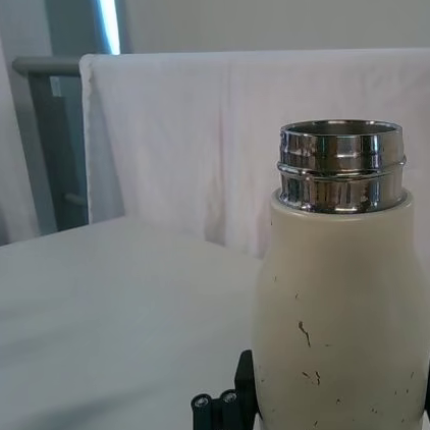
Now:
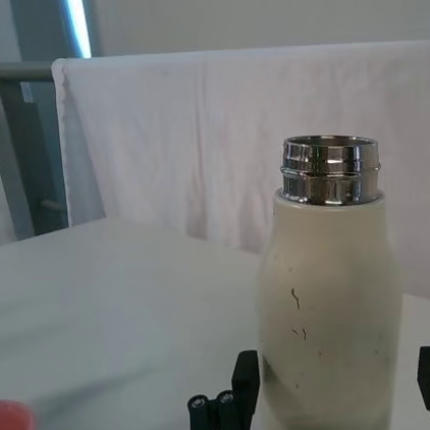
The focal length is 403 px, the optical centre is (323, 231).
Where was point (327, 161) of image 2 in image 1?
moved
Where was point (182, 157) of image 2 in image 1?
[204, 158]
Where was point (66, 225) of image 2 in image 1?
[86, 222]
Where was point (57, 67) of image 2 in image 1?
[85, 63]
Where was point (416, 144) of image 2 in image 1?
out of view
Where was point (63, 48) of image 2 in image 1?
[94, 44]
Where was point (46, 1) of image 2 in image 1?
out of view
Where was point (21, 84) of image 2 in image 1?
[51, 78]
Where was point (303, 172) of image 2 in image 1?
moved
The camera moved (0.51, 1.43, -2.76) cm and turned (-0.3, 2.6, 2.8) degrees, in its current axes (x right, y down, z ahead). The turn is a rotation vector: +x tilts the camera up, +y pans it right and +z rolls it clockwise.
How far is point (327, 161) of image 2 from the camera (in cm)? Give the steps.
Match in image 1: it moved, so can't triangulate
Estimated depth ≈ 14.7 cm
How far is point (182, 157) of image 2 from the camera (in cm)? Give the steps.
Match in image 1: (204, 158)
Lens distortion: small
Without the rotation = (204, 158) rotated by (0.3, -2.6, -2.8) degrees = (180, 161)
Disparity in y = 161 - 157 = 4 px, too small to triangulate
Estimated depth ≈ 74.6 cm
